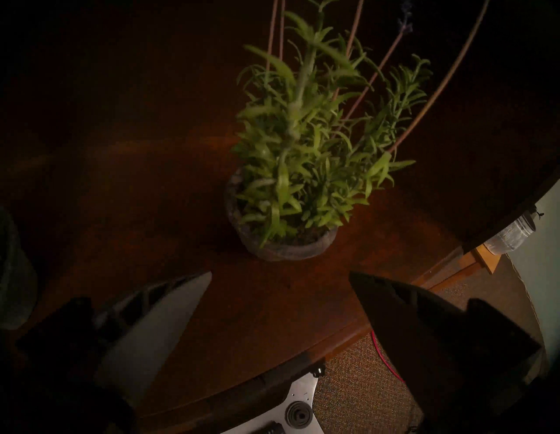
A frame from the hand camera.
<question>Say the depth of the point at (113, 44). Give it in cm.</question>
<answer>Roughly 15cm.</answer>
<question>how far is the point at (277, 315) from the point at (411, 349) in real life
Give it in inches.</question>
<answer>Roughly 5in.</answer>
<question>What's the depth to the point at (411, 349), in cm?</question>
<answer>Roughly 6cm.</answer>
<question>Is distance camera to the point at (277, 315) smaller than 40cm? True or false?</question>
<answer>True.</answer>
